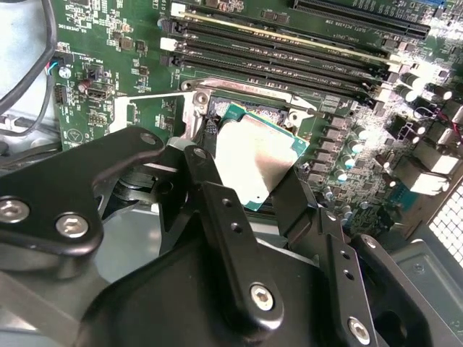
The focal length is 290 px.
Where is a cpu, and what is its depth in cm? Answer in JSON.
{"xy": [253, 155], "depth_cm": 14.8}
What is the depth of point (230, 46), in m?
0.19
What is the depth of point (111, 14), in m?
0.18
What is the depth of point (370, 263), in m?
0.10
